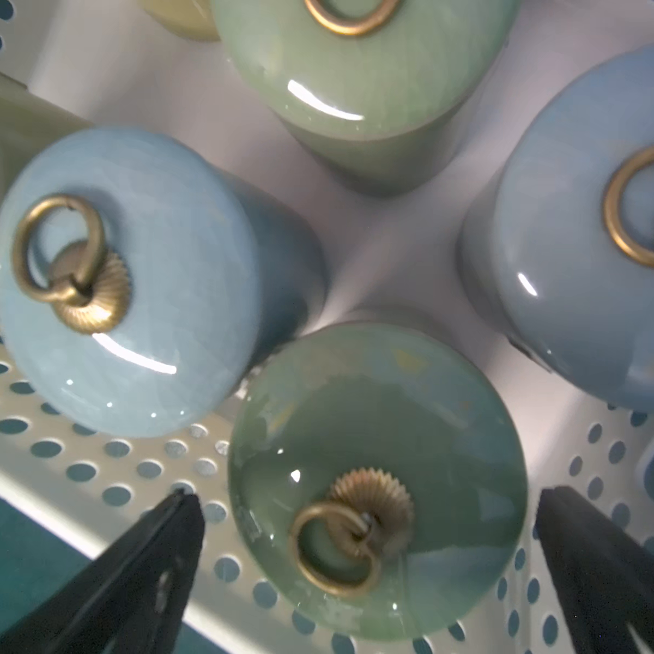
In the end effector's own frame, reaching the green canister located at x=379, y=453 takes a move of 1 mm to the left, 21 mm up and 2 mm forward.
